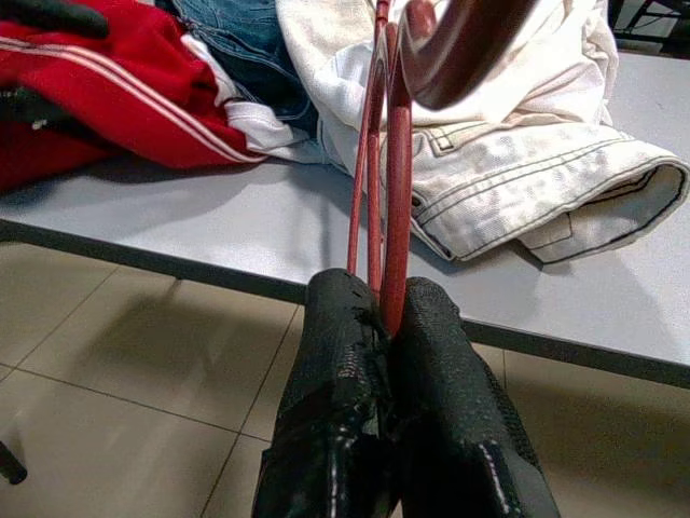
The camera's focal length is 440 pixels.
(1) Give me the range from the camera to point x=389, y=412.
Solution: 0.062 meters
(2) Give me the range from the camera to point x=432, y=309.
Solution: 0.076 meters
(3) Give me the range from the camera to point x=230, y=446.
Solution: 0.862 meters
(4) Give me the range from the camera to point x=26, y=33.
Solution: 0.241 meters
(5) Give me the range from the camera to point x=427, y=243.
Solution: 0.242 meters
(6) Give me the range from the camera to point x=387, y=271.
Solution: 0.075 meters
